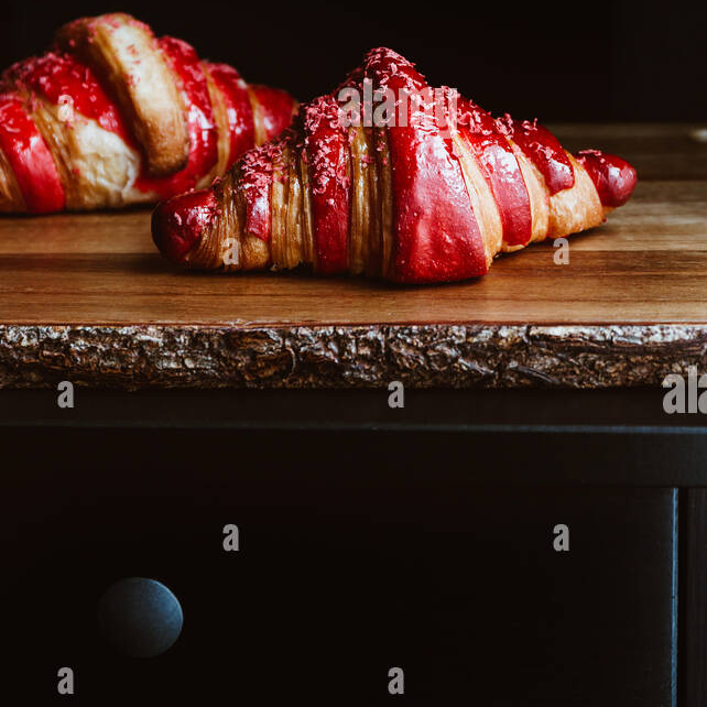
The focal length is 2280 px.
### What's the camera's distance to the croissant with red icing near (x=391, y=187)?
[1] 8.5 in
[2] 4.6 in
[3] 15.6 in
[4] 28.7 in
4

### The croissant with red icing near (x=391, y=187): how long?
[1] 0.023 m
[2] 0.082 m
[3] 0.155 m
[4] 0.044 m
3

